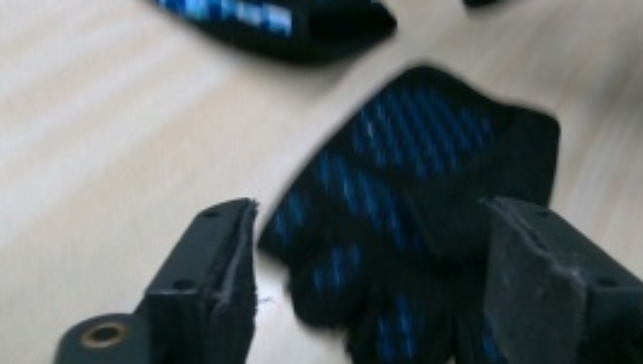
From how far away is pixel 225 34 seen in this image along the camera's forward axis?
0.229 meters

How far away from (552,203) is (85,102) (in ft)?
0.617

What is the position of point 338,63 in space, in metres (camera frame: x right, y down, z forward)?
(0.008, -0.054, 0.240)

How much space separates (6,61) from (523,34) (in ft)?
0.791

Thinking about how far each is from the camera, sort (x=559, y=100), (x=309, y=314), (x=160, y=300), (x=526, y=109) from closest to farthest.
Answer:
(x=160, y=300), (x=309, y=314), (x=526, y=109), (x=559, y=100)

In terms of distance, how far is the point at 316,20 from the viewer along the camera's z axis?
0.222 m

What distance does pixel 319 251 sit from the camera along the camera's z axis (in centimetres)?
16.8

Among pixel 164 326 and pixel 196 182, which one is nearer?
pixel 164 326

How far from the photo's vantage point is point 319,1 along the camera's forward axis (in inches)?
9.40

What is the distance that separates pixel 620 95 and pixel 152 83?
0.213 m

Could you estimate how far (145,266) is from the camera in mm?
168

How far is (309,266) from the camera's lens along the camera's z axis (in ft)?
0.548

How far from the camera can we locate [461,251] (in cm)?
16.4

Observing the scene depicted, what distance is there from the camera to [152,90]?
8.61 inches

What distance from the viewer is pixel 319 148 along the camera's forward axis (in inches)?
7.65

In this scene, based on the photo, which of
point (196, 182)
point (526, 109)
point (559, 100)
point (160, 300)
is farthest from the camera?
point (559, 100)

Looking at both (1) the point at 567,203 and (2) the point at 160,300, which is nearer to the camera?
(2) the point at 160,300

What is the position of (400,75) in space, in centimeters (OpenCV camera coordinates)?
(3.3, -4.4, 21.8)

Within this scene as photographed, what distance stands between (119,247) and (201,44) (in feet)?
0.355

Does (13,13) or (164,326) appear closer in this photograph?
(164,326)

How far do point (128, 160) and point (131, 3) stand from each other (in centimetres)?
9.9

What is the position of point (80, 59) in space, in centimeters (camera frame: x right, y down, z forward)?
(-10.3, -5.2, 22.6)
